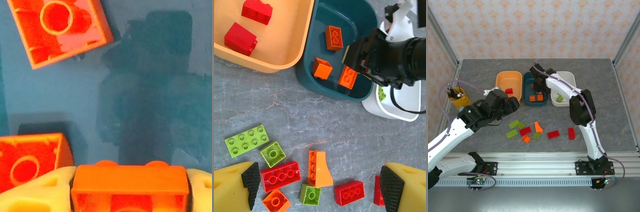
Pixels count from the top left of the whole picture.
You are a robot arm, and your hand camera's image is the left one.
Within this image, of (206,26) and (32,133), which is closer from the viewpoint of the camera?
(206,26)

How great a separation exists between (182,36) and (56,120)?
0.073m

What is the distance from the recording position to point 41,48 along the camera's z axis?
0.400ft

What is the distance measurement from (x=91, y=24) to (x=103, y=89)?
0.033m

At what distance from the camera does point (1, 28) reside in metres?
0.141

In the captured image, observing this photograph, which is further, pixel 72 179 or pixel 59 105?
pixel 59 105

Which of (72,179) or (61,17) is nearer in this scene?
(72,179)

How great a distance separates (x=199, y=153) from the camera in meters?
0.137

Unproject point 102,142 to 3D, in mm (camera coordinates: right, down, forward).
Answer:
(-2, 18, 146)

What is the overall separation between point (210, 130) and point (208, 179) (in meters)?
0.055

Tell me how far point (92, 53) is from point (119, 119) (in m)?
0.034

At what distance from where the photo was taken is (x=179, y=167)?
83mm

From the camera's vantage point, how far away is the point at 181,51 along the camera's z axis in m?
0.127

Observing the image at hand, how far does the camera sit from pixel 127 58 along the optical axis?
13.3 centimetres

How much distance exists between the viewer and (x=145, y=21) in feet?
0.418

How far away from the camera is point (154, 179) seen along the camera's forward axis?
81 mm

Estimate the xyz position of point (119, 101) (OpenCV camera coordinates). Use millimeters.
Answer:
(7, -3, 139)
